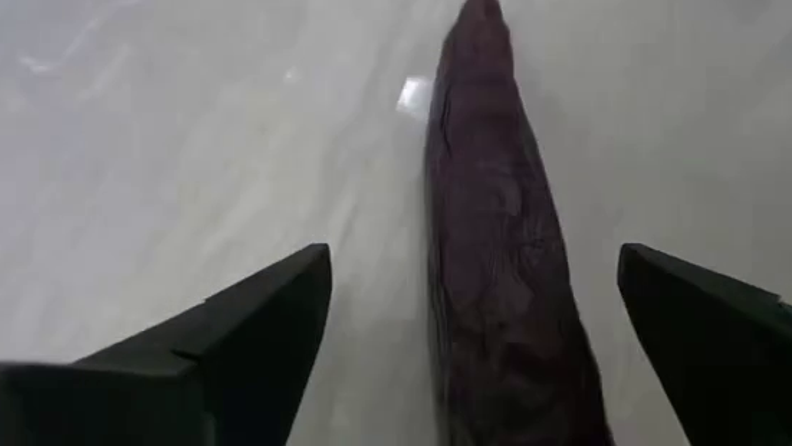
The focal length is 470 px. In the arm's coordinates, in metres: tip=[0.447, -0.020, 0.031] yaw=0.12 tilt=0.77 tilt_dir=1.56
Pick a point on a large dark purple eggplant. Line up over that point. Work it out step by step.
Large dark purple eggplant: pixel (518, 373)
Where the gripper would land: (476, 273)
Offset right in the image ≈ 0.005 m
Offset up in the image ≈ -0.023 m
Image right, in the arm's axes = (cos(yaw), sin(yaw)) = (cos(0.12), sin(0.12)) = (0.993, 0.120)
Image up, in the arm's axes = (-sin(yaw), cos(yaw)) = (-0.120, 0.993)
Move = offset right × image right + offset up × image up = 0.005 × (0.993, 0.120) + (-0.023) × (-0.120, 0.993) = (0.008, -0.022) m
Goal = tip + move = (0.447, -0.020) + (0.008, -0.022) = (0.455, -0.042) m
Length of the move = √(0.008² + (-0.022)²) = 0.023 m
Lined up before moving (within 0.02 m)? 0.023 ≥ 0.02, so no
